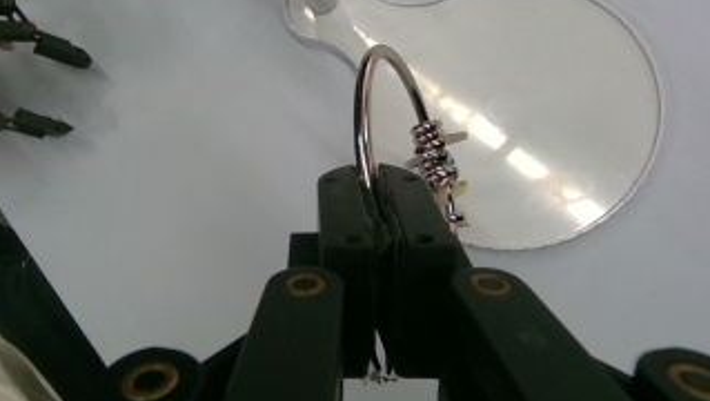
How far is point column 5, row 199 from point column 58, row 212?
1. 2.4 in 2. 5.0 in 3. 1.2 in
1
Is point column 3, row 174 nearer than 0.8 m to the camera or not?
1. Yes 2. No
1
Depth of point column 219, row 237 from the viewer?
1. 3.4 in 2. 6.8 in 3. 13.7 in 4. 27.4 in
3
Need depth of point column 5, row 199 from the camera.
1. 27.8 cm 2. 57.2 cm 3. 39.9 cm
3
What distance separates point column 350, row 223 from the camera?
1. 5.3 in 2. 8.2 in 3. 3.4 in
3
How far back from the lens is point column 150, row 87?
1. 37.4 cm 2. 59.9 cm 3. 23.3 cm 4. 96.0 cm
1
